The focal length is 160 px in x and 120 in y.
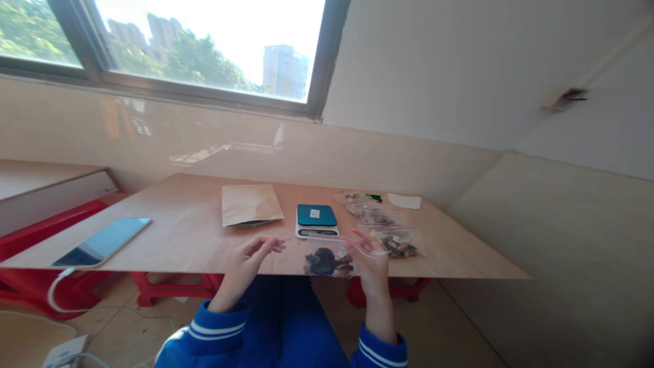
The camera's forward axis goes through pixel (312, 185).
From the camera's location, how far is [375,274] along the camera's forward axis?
27.1 centimetres

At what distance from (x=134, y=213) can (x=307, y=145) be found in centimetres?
76.5

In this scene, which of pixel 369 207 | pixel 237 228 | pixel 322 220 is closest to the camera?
pixel 237 228

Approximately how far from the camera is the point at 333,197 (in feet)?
2.292

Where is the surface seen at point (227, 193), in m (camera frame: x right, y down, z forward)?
(-0.292, 0.038, 0.561)

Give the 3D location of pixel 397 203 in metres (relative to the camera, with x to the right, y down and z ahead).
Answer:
(0.396, 0.115, 0.761)

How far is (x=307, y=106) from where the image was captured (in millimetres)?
605

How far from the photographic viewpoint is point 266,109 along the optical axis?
0.612m

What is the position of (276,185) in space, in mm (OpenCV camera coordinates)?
(-151, 5, 681)

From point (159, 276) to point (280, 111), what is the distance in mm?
1207

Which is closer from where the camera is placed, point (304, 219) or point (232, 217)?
point (232, 217)

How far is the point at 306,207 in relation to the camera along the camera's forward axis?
0.589 meters

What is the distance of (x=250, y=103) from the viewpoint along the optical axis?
604mm

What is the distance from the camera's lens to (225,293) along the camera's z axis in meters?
0.231

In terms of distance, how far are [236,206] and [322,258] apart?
1.128 feet

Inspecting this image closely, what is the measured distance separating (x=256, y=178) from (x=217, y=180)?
15.0 centimetres

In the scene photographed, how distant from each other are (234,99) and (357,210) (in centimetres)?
70.6

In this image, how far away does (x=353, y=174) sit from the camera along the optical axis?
768 mm

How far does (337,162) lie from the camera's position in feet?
2.421

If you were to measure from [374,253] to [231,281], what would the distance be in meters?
0.235

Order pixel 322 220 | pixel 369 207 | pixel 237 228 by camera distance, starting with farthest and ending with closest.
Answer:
1. pixel 369 207
2. pixel 322 220
3. pixel 237 228

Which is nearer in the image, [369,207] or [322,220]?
[322,220]
